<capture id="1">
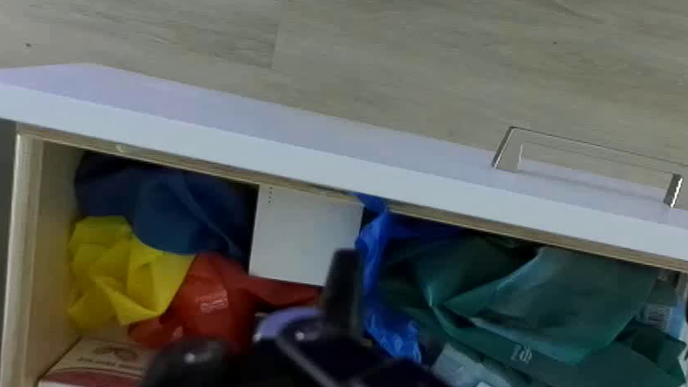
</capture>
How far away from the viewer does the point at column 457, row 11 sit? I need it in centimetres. about 107.2 centimetres
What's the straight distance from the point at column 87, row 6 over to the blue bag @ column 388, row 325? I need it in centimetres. about 94.0 centimetres
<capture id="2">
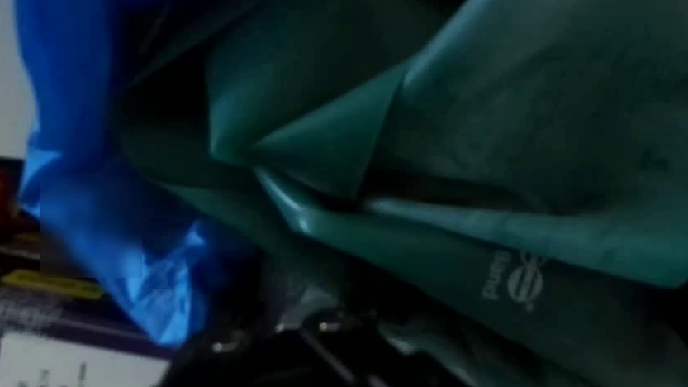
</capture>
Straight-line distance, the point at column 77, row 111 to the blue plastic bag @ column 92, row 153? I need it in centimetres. about 1.2 centimetres
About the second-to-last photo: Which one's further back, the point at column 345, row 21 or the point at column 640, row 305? the point at column 345, row 21
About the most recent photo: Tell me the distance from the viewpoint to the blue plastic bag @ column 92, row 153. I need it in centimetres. about 16.2 centimetres
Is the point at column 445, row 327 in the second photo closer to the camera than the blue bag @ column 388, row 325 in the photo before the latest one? yep
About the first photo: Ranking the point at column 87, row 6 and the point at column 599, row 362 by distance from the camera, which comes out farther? the point at column 87, row 6
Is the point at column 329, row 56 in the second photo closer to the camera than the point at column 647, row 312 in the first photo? yep
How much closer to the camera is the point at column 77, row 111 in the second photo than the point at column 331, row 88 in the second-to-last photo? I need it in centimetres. 96.6 centimetres
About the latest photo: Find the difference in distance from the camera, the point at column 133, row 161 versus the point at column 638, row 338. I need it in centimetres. about 2.7 centimetres
